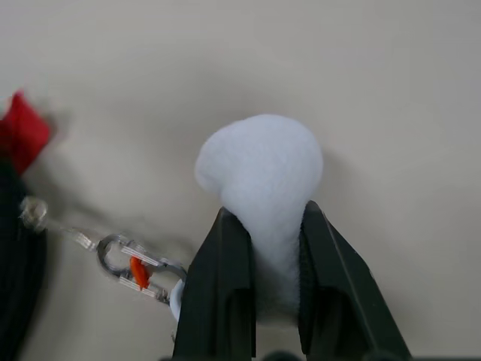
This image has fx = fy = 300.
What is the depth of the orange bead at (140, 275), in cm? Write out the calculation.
Real size ≈ 1.3 cm
Edges: (133, 257), (146, 288)
Size in the image = √((146 - 133)² + (288 - 257)²) = 34 px
Distance = focal length · real size / size in the image = 300 · 1.3 / 34 = 11.5 cm
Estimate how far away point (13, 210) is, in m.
0.11
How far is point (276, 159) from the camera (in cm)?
7.2
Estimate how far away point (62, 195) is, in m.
0.12
